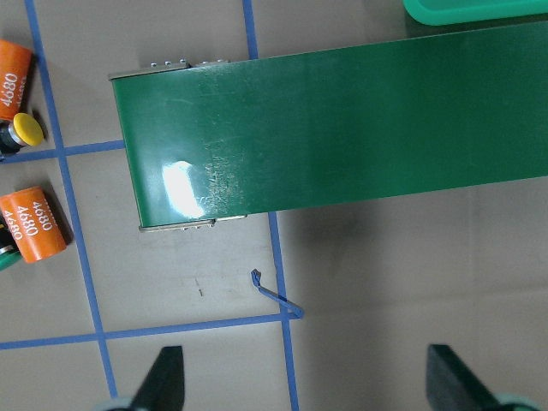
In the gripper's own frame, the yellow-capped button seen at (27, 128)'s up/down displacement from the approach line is 4.4 inches up.
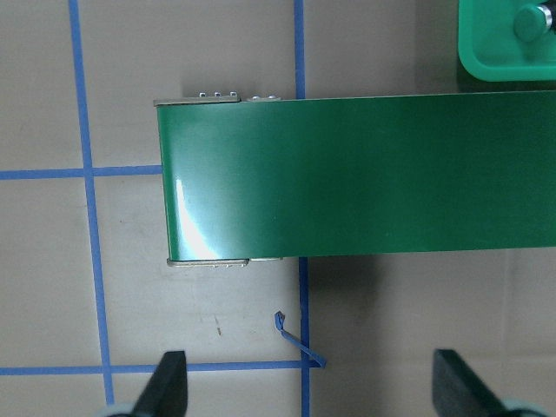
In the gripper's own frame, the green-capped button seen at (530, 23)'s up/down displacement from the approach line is 8.6 inches up.
